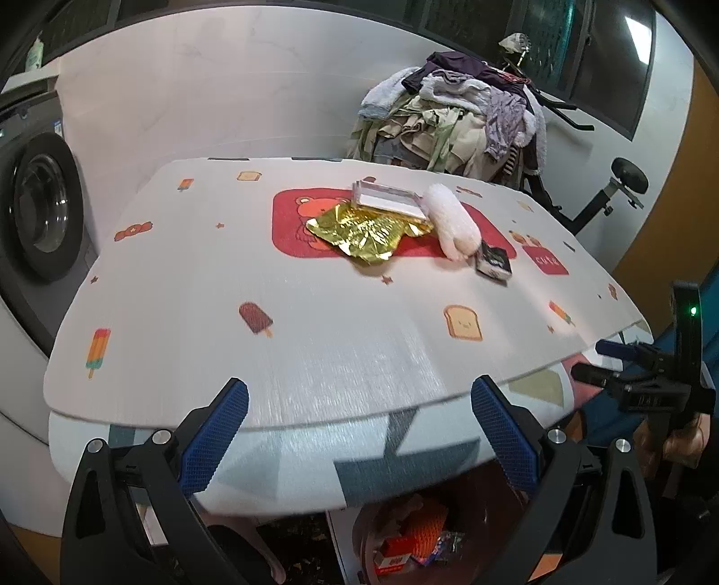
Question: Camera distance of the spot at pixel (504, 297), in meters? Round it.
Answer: That's 0.31 m.

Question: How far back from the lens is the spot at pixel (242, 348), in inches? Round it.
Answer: Roughly 8 in from the viewpoint.

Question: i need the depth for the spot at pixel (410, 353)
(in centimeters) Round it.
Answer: 23 cm from the camera.

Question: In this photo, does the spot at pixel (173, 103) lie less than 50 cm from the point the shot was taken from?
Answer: no

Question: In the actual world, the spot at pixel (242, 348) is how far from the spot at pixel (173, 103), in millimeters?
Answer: Around 1052 mm, point to point.

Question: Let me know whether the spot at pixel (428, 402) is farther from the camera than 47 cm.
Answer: no

